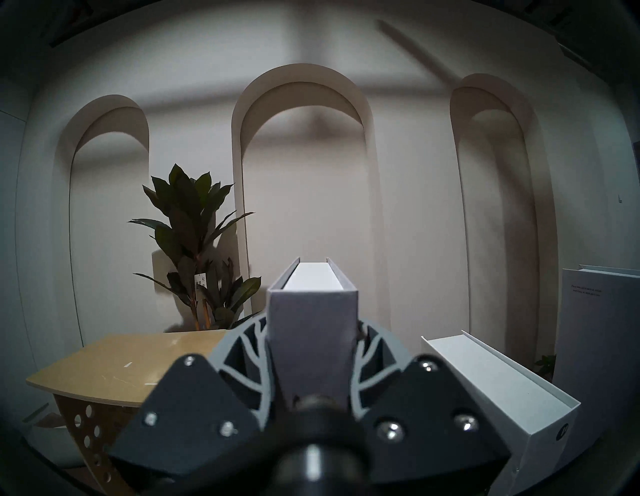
The photo places the point at (181,115) at a depth of 1.27 meters.
The photo places the point at (287,188) at a depth of 1.49 meters.
The photo places the point at (431,40) at a depth of 1.35 meters.
The photo places the point at (379,83) at a depth of 1.33 meters.
The photo places the point at (282,98) at a depth of 1.49 meters.
The photo places the point at (330,76) at a depth of 1.39 meters.
The distance from the camera to the point at (255,62) comes out to 1.29 meters.
